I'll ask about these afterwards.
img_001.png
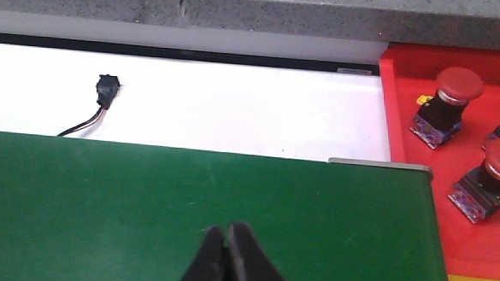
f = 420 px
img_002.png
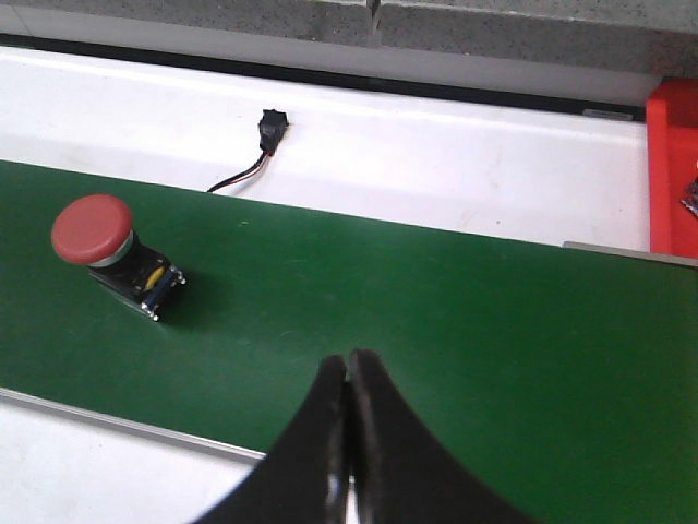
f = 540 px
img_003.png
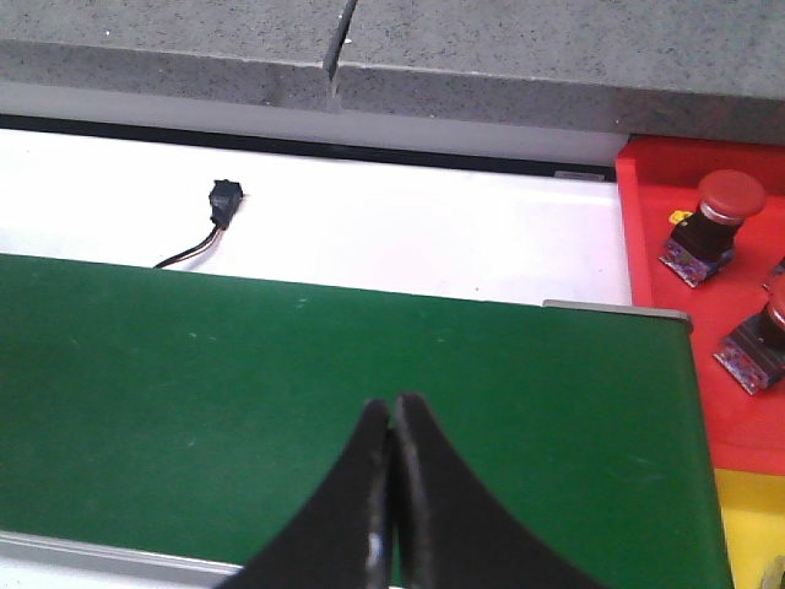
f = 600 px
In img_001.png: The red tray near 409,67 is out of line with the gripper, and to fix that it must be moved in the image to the left.
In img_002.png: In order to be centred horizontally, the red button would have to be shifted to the right.
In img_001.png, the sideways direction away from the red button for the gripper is left.
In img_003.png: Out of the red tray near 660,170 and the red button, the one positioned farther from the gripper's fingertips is the red tray.
